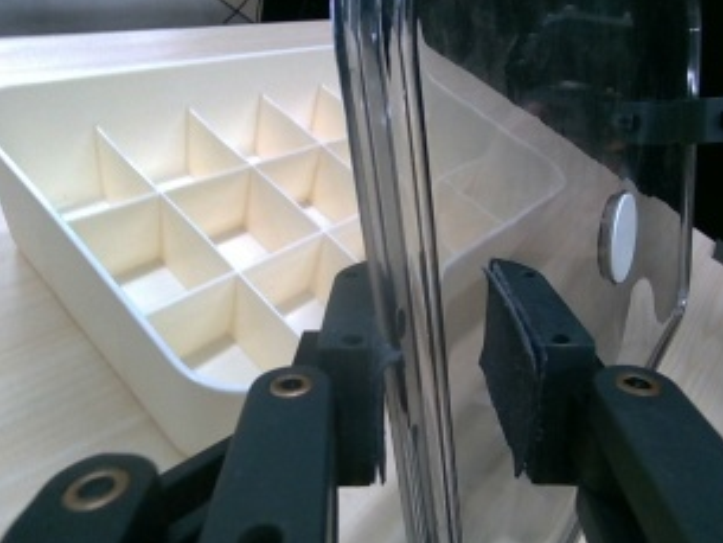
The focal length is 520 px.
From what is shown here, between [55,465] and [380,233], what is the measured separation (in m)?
0.200

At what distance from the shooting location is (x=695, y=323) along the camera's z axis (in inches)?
16.32

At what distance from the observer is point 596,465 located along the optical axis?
0.071m

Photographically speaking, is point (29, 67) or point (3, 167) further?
point (29, 67)

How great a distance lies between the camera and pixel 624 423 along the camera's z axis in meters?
0.061

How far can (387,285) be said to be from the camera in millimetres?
84

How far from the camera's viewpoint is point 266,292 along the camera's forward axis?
274mm

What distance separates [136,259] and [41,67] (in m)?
0.220

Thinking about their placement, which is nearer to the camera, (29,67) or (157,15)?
(29,67)

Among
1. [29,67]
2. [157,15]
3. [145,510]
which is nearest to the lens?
[145,510]

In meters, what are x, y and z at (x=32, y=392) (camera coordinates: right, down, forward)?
(-0.143, 0.053, 0.229)

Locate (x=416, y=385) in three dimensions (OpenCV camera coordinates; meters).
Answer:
(0.009, 0.019, 0.086)

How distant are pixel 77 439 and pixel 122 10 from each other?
1886 millimetres

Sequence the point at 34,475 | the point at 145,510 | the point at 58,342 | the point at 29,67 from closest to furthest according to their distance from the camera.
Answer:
the point at 145,510
the point at 34,475
the point at 58,342
the point at 29,67

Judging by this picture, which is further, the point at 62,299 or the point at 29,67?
the point at 29,67

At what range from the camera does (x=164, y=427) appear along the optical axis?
0.225 meters

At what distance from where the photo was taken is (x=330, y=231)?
11.01 inches

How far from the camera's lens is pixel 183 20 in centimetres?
184.4

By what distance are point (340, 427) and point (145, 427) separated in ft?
0.610

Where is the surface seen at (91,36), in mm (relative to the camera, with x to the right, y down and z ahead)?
(-228, -199, 444)

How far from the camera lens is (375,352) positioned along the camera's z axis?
81 millimetres

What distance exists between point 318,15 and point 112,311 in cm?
130.3

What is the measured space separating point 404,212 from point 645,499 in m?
0.049
